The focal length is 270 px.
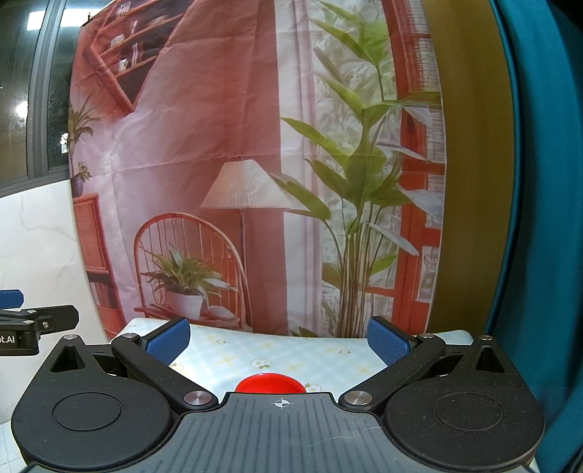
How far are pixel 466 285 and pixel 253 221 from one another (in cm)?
60.4

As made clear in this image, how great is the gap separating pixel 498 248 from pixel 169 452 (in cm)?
80.3

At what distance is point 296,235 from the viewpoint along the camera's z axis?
0.676m

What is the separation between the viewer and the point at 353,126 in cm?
56.0

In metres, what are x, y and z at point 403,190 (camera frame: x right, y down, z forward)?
(0.284, -0.149, 0.575)

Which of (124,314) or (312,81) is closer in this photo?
(312,81)

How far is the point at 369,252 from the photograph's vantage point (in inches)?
25.18

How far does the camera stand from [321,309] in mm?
722

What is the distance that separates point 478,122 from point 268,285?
27.97 inches

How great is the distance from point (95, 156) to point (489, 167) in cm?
121.4

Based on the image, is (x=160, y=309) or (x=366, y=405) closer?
(x=366, y=405)

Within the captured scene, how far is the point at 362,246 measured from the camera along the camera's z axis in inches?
25.19

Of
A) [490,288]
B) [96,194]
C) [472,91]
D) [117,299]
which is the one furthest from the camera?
[117,299]

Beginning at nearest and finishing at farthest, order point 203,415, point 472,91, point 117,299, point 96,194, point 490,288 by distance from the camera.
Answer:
point 203,415, point 472,91, point 490,288, point 96,194, point 117,299

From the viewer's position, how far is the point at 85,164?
30.71 inches

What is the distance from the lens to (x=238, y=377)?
53.9 centimetres

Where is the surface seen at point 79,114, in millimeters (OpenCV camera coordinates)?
(-769, -538, 727)

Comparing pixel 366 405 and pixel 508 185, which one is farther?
pixel 508 185

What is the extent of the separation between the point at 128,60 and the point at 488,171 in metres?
1.111

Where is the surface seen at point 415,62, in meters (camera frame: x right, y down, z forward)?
(0.319, -0.454, 0.466)

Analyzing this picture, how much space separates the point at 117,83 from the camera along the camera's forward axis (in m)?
0.656

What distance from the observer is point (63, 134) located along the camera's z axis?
0.771m

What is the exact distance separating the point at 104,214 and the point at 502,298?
51.66 inches
